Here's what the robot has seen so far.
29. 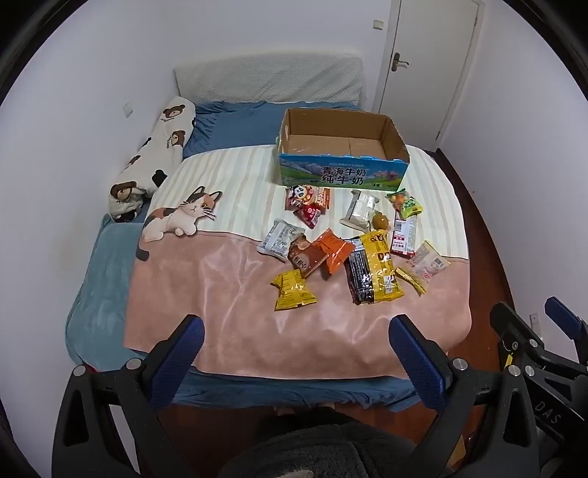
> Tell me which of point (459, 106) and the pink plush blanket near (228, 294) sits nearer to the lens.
The pink plush blanket near (228, 294)
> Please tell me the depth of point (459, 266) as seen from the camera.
18.3 in
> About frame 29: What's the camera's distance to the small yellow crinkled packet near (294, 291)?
17.6 in
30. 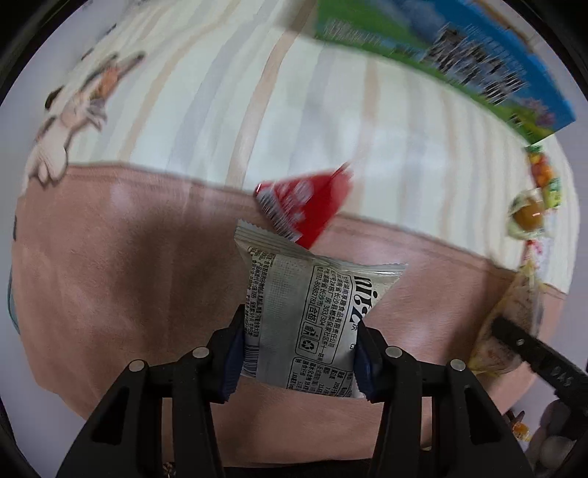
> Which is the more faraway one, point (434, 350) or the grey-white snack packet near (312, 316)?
Point (434, 350)
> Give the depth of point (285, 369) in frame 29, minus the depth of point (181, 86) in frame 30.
10.6 in
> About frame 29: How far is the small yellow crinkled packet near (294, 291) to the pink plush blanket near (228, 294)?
5.6 in
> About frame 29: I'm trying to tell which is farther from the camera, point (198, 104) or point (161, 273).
Point (198, 104)
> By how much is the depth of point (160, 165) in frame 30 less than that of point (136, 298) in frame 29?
12.5 in
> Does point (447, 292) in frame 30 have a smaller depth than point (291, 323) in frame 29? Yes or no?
Yes
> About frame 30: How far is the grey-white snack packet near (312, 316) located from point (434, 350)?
5.1 in
